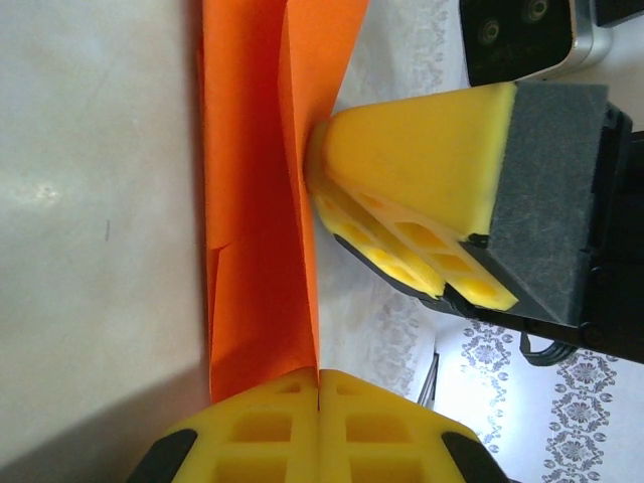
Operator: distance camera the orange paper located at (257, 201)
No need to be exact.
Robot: 0.09m
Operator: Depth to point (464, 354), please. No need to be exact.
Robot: 0.62m
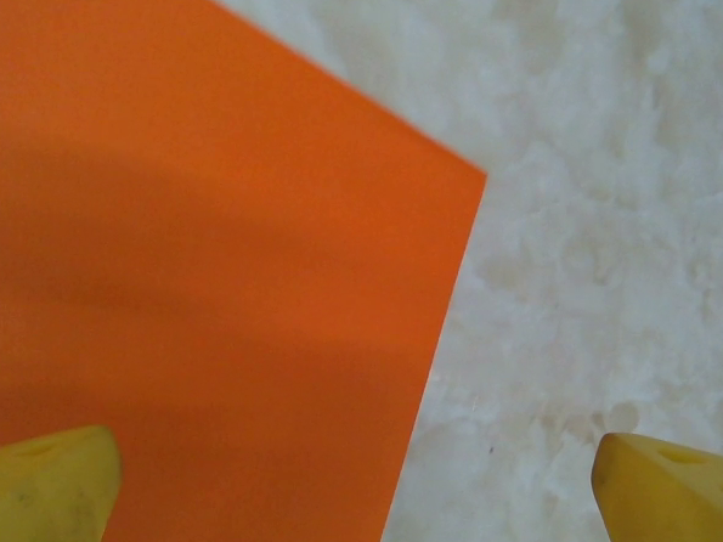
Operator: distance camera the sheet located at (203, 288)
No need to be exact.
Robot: 0.15m
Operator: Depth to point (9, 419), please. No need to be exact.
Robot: 0.12m
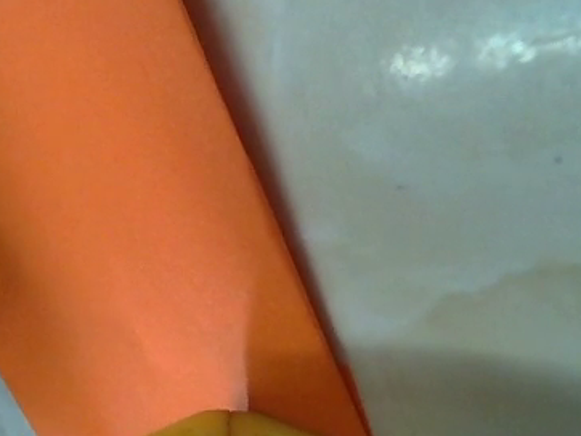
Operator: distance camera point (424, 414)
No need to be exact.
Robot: 0.07m
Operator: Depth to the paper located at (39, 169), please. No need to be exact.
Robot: 0.10m
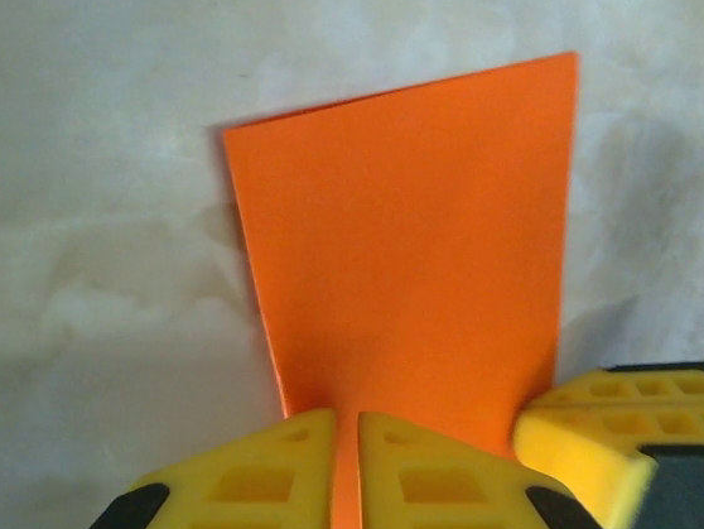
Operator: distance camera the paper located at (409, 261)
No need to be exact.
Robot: 0.10m
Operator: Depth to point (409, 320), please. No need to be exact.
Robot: 0.11m
